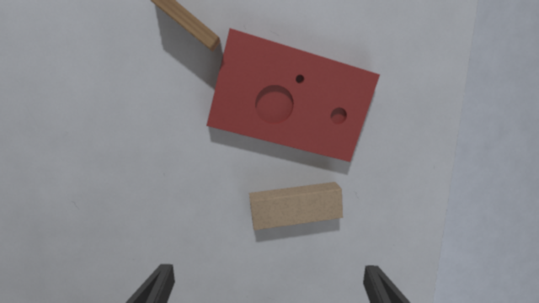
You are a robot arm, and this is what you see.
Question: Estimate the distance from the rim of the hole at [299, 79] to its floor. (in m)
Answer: 0.010 m

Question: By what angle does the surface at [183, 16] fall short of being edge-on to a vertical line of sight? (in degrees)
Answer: 90°

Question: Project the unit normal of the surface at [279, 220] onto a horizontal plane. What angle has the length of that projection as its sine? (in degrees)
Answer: 0°

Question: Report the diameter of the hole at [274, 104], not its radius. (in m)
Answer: 0.030 m

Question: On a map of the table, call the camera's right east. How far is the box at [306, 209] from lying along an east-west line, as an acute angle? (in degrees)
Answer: 5°

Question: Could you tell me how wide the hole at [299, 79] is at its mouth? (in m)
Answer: 0.007 m

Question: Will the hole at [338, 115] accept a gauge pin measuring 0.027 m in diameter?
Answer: No

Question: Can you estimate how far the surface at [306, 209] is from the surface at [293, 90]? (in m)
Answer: 0.097 m

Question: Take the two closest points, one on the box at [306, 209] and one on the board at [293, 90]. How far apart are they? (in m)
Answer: 0.022 m

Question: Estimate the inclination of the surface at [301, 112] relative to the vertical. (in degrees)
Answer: 90°

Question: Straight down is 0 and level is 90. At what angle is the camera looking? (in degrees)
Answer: 15°

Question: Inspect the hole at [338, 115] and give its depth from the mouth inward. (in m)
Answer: 0.006 m

